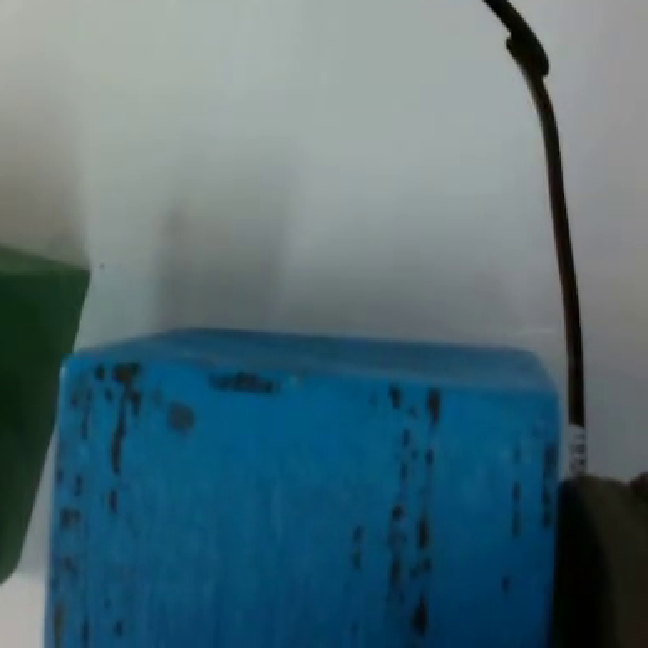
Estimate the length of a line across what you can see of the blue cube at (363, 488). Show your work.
Actual size ≈ 4.8 cm
Opposite edges: (54, 488), (558, 488)
Apparent size = 558 - 54 = 504 px
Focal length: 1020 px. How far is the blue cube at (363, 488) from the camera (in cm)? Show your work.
Depth = focal length * actual size / apparent size = 1020 * 4.8 / 504 = 9.7 cm
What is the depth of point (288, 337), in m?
0.145
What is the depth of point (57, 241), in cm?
15.8
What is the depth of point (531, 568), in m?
0.094
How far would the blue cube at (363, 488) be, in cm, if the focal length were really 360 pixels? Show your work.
Depth = focal length * actual size / apparent size = 360 * 4.8 / 504 = 3.4 cm
